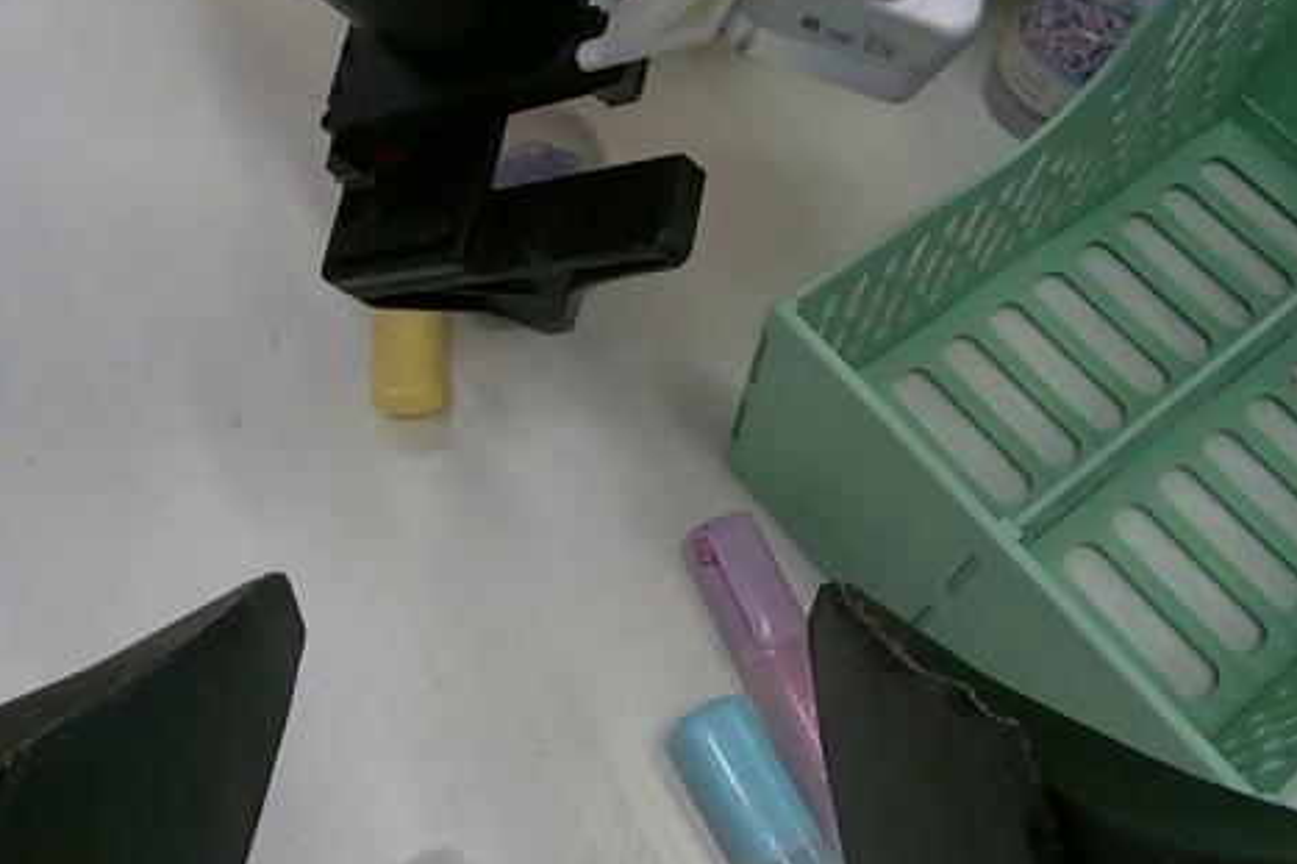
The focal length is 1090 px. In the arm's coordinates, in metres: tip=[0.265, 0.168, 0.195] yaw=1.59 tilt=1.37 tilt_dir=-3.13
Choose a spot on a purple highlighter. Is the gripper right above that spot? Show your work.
Purple highlighter: pixel (759, 623)
Going straight down, the gripper lands at: (535, 839)
Gap right in the image ≈ 0.063 m
Gap up in the image ≈ 0.060 m
Image right, in the arm's axes = (cos(yaw), sin(yaw)) = (cos(1.59), sin(1.59)) = (-0.019, 1.000)
Image up, in the arm's axes = (-sin(yaw), cos(yaw)) = (-1.000, -0.019)
Move = gap right × image right + gap up × image up = 0.063 × (-0.019, 1.000) + 0.060 × (-1.000, -0.019) = (-0.061, 0.062) m
New position = tip + move = (0.265, 0.168) + (-0.061, 0.062) = (0.204, 0.230) m
Distance to move = √((-0.061)² + 0.062²) = 0.087 m
Lined up (within 0.02 m)? 0.087 ≥ 0.02, so no
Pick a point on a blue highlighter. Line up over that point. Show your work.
Blue highlighter: pixel (784, 862)
Going straight down, the gripper lands at: (535, 839)
Gap right in the image ≈ 0.067 m
Gap up in the image ≈ -0.007 m
Image right, in the arm's axes = (cos(yaw), sin(yaw)) = (cos(1.59), sin(1.59)) = (-0.019, 1.000)
Image up, in the arm's axes = (-sin(yaw), cos(yaw)) = (-1.000, -0.019)
Move = gap right × image right + gap up × image up = 0.067 × (-0.019, 1.000) + (-0.007) × (-1.000, -0.019) = (0.006, 0.067) m
New position = tip + move = (0.265, 0.168) + (0.006, 0.067) = (0.271, 0.235) m
Distance to move = √(0.006² + 0.067²) = 0.067 m
Already lined up (within 0.02 m)? 0.067 ≥ 0.02, so no
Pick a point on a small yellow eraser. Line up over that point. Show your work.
Small yellow eraser: pixel (409, 340)
Going straight down, the gripper lands at: (535, 839)
Gap right in the image ≈ -0.047 m
Gap up in the image ≈ 0.152 m
Image right, in the arm's axes = (cos(yaw), sin(yaw)) = (cos(1.59), sin(1.59)) = (-0.019, 1.000)
Image up, in the arm's axes = (-sin(yaw), cos(yaw)) = (-1.000, -0.019)
Move = gap right × image right + gap up × image up = -0.047 × (-0.019, 1.000) + 0.152 × (-1.000, -0.019) = (-0.151, -0.050) m
New position = tip + move = (0.265, 0.168) + (-0.151, -0.050) = (0.114, 0.118) m
Distance to move = √((-0.151)² + (-0.050)²) = 0.159 m
Already lined up (within 0.02 m)? 0.159 ≥ 0.02, so no
